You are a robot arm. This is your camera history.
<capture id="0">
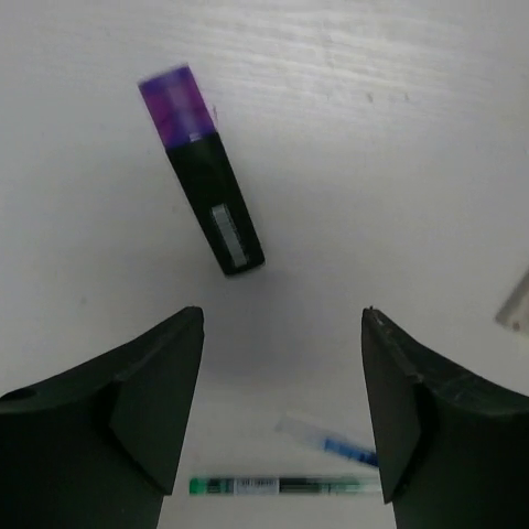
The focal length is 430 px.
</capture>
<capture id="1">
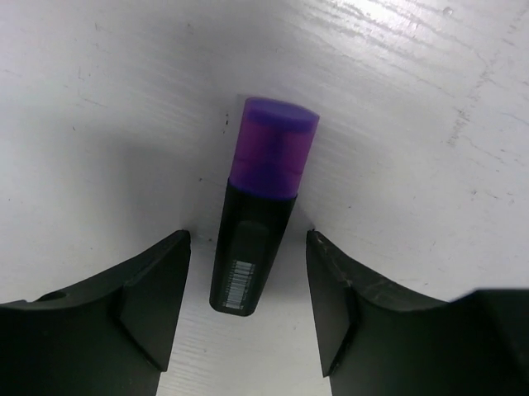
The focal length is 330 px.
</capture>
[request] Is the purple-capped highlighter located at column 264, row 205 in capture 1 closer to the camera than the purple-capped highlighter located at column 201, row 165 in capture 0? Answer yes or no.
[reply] Yes.
